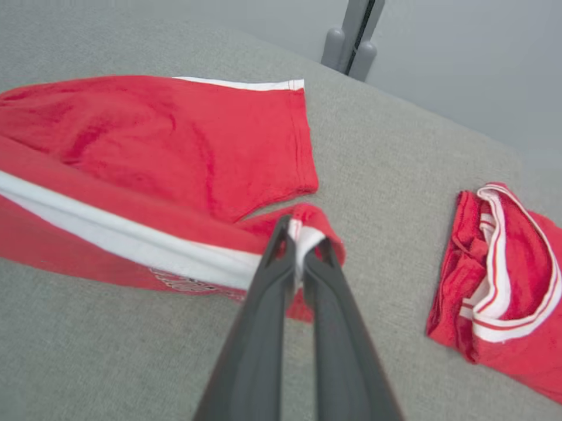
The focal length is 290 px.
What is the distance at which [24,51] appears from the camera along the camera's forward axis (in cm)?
32.8

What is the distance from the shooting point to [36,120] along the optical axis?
27.1 centimetres

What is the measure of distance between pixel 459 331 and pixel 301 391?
0.441ft

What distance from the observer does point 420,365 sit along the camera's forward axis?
224mm

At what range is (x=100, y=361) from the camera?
0.716 feet

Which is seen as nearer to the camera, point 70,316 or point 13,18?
point 70,316

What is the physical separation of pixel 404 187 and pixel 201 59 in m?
0.277

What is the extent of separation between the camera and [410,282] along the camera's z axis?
0.812ft

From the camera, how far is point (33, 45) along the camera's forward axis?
334 millimetres

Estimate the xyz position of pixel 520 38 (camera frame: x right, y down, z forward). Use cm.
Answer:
(39.5, -28.5, 42.8)

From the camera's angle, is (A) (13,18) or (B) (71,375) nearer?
(B) (71,375)

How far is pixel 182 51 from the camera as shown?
34.8 cm

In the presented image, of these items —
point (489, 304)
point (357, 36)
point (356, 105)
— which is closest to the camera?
point (489, 304)

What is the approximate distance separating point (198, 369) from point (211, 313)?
41 millimetres

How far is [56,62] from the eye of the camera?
1.061ft

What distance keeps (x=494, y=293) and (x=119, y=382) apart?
292 mm

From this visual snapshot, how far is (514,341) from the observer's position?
20.6 cm

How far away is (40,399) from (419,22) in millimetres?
692

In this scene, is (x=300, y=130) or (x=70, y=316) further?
(x=300, y=130)

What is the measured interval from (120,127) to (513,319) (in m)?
0.381

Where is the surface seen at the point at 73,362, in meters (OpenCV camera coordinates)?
(-0.153, 0.113, 0.218)

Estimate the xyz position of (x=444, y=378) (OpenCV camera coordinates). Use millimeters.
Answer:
(132, 137, 221)

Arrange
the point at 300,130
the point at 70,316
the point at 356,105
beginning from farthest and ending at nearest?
the point at 356,105 → the point at 300,130 → the point at 70,316
